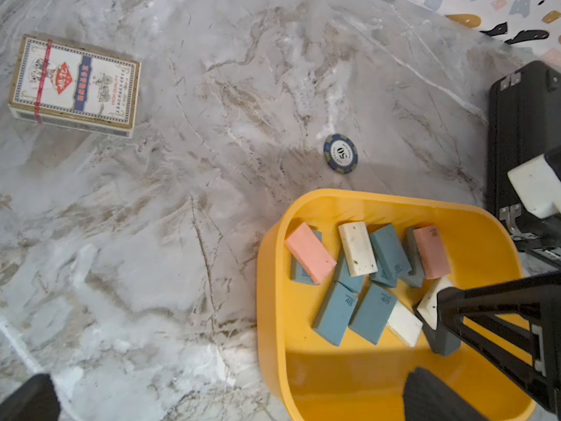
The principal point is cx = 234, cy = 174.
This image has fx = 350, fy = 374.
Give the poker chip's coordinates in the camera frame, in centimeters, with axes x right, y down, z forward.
(11.0, -4.0, 35.9)
